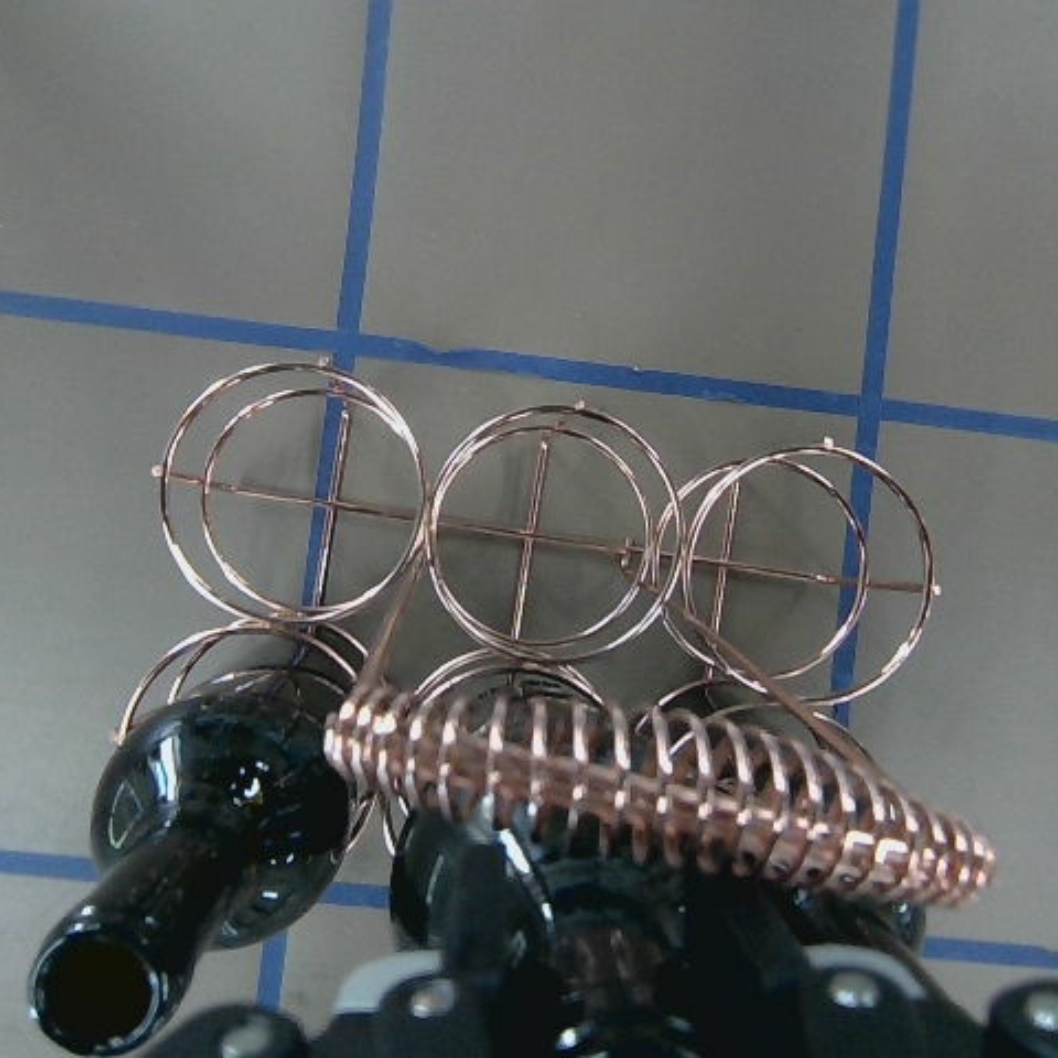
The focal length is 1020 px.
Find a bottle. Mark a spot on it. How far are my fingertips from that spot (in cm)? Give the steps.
Where the fingertips would meet: at (602, 905), depth ≈ 16.0 cm
Bottle: at (223, 810), depth ≈ 25.3 cm
Forward = object depth - fingertip depth = 25.3 - 16.0 = 9.3 cm
Right of the fingertips ≈ -8.8 cm
Down from the fingertips ≈ 1.1 cm
Straight-line distance = √(forward² + right² + down²) = √(9.3² + (-8.8)² + 1.1²) = 12.9 cm
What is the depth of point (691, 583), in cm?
45.2
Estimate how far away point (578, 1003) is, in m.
0.12
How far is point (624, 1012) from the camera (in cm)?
12.0
